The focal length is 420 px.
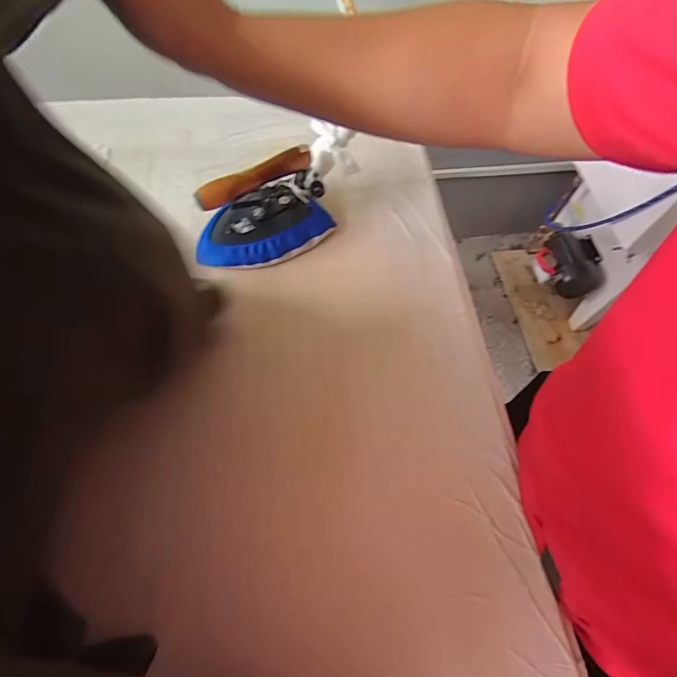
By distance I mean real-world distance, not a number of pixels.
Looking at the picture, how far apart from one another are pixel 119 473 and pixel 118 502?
0.030 meters

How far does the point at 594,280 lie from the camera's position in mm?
1454

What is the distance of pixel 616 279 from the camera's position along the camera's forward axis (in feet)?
4.570

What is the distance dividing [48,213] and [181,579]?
1.251 feet

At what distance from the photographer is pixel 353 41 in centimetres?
29.1

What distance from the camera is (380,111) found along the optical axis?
1.066 ft

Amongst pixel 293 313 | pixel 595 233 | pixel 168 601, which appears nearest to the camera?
pixel 168 601

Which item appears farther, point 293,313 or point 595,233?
point 595,233

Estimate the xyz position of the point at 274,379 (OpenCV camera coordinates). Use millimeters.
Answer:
(-88, 55, 567)

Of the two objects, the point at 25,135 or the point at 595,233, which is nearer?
the point at 25,135

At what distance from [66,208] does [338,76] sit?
8.87 inches

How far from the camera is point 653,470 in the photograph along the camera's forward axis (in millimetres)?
254

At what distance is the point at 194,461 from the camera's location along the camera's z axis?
0.510 metres

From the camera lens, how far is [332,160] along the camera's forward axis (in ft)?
2.032

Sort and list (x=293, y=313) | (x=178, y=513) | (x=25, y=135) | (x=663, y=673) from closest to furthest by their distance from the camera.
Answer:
1. (x=663, y=673)
2. (x=25, y=135)
3. (x=178, y=513)
4. (x=293, y=313)

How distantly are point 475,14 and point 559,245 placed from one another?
54.15 inches

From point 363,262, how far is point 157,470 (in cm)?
40.5

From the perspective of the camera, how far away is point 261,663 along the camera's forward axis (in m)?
0.415

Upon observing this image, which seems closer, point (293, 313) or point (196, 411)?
point (196, 411)

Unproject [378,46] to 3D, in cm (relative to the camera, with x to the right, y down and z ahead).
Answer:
(2.7, -19.8, 29.3)

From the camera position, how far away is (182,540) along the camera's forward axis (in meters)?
0.469

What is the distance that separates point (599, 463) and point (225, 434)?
400 mm

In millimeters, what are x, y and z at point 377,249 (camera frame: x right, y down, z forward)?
(59, -137, 664)
